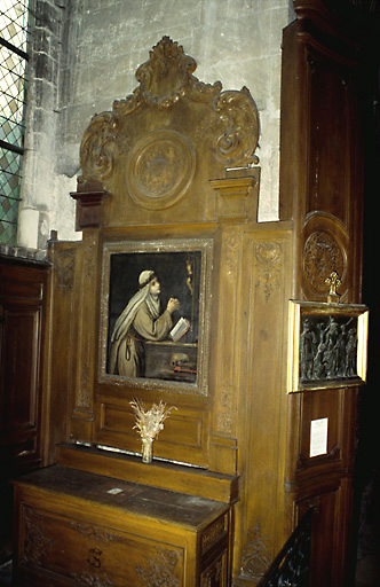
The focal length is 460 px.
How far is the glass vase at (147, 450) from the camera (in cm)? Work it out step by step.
Edge pixels: (147, 437), (147, 464)
True span ≈ 22.8 cm
Span in the image = 464 - 437 = 27 px
Distance from the camera = focal length × true span / span in the image = 460 × 22.8 / 27 = 388.4 cm
